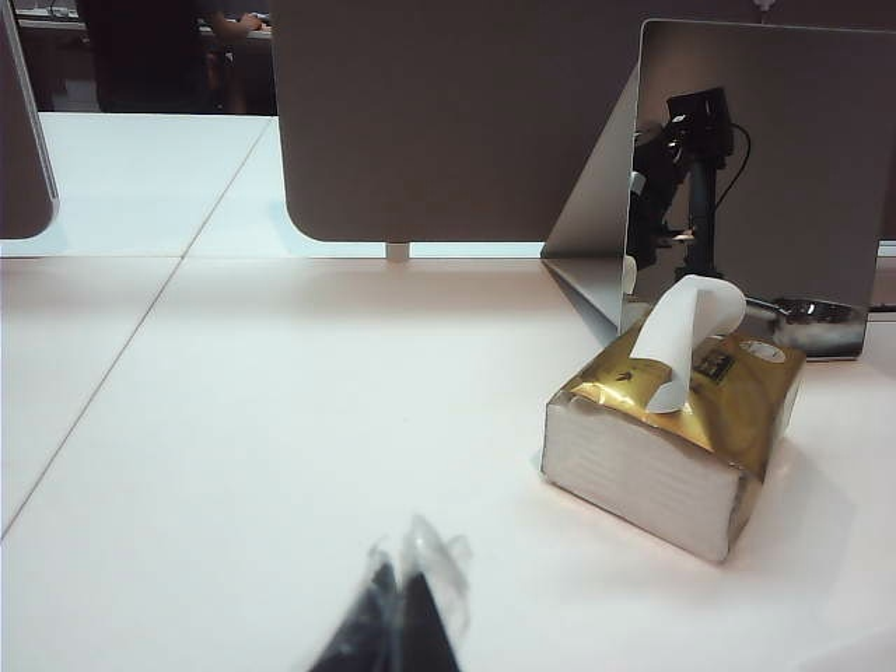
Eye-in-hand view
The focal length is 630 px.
[request] I need the approach-axis distance from the fingertips to the white tuft seen at [682, 333]. Reply in plain English.
[reply] 20.1 cm forward.
[request] In which direction and by how much should the end effector translate sideways to align with the white tuft seen at [682, 333]? Reply in plain English.
[reply] Roughly 11.3 cm right.
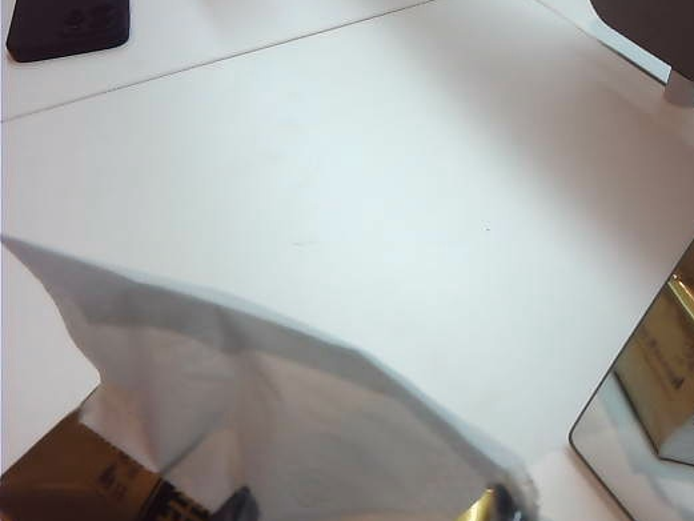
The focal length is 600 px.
[request] I need the approach-axis distance from the fingertips to the box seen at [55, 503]. Reply in plain English.
[reply] 4.2 cm forward.
[request] In which direction and by how much should the end effector translate sideways to align with the box? Reply in plain English.
[reply] Roughly 9.5 cm left.
